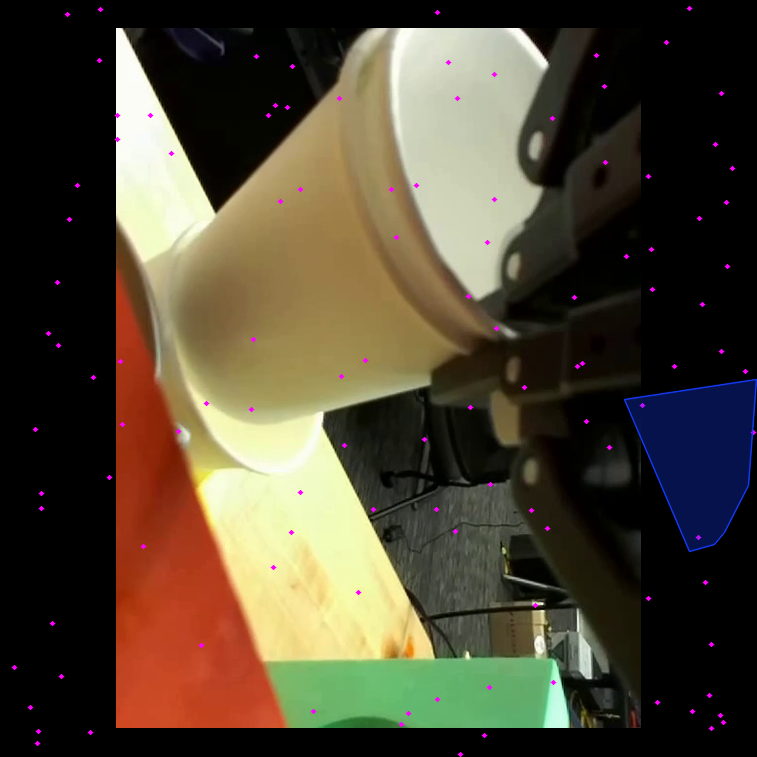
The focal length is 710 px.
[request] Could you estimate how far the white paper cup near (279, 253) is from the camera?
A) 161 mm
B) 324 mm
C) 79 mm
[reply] A) 161 mm
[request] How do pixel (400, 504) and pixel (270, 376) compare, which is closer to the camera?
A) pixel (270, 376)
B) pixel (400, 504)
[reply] A) pixel (270, 376)
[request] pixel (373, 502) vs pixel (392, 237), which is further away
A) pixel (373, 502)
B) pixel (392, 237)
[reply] A) pixel (373, 502)
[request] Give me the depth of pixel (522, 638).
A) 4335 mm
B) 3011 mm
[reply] A) 4335 mm
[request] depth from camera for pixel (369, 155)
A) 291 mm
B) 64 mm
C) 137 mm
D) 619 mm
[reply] C) 137 mm
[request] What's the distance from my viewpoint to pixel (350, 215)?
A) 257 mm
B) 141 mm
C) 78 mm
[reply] B) 141 mm
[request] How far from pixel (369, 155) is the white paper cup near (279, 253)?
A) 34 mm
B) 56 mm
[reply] A) 34 mm
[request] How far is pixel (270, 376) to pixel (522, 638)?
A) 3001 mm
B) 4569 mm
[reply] B) 4569 mm
